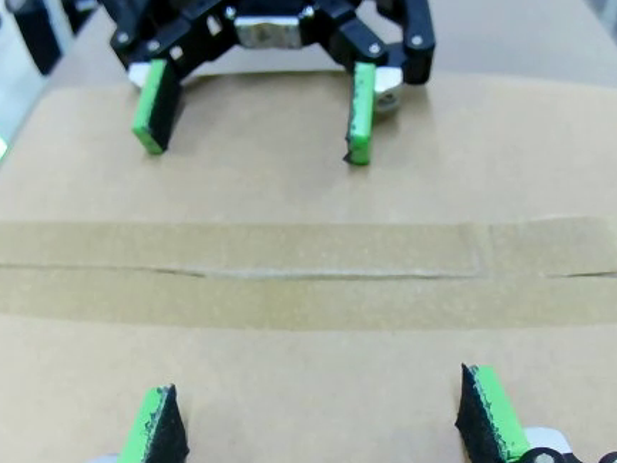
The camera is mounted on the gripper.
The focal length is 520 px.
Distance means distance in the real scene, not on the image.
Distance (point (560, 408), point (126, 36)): 237 mm
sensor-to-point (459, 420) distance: 144 mm
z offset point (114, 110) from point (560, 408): 111 mm
